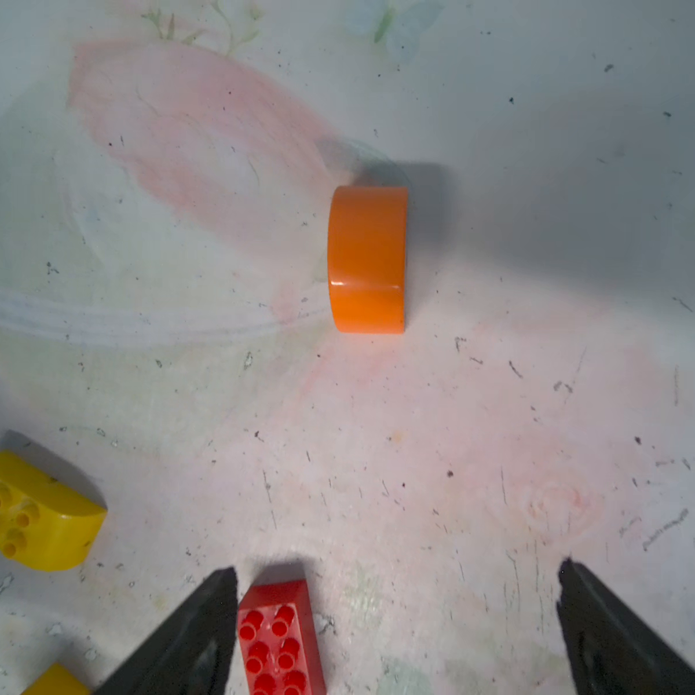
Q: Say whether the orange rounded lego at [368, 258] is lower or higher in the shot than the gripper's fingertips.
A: higher
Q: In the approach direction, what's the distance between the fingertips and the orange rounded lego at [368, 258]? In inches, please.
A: 4.0 inches
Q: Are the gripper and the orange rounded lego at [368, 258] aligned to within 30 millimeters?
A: no
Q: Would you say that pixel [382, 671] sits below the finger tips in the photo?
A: yes
